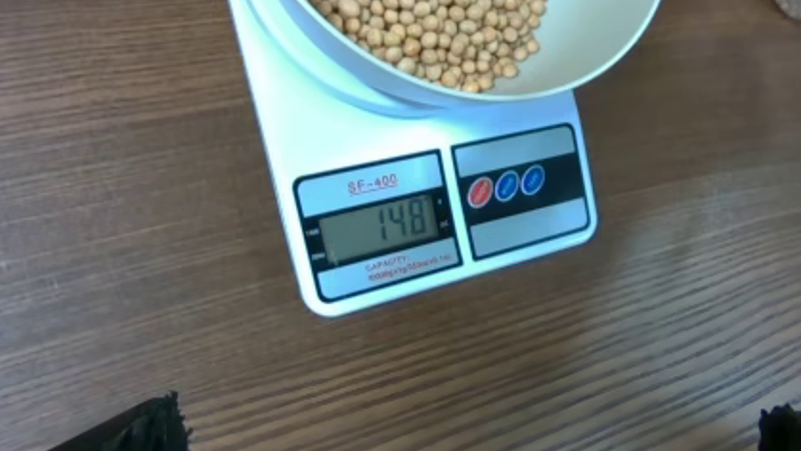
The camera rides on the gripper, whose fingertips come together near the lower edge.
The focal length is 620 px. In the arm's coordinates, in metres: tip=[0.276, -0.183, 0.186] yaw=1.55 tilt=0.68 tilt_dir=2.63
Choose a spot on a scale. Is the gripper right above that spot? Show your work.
Scale: pixel (431, 193)
Spot straight below the gripper: (326, 344)
Gap right in the image ≈ 0.042 m
Gap up in the image ≈ 0.069 m
Image right, in the arm's axes = (cos(yaw), sin(yaw)) = (cos(1.55), sin(1.55)) = (0.021, 1.000)
Image up, in the arm's axes = (-sin(yaw), cos(yaw)) = (-1.000, 0.021)
Move = gap right × image right + gap up × image up = 0.042 × (0.021, 1.000) + 0.069 × (-1.000, 0.021) = (-0.068, 0.043) m
Target = tip + move = (0.276, -0.183) + (-0.068, 0.043) = (0.208, -0.140) m
Distance to move = √((-0.068)² + 0.043²) = 0.080 m
Lined up (within 0.02 m)? 0.080 ≥ 0.02, so no
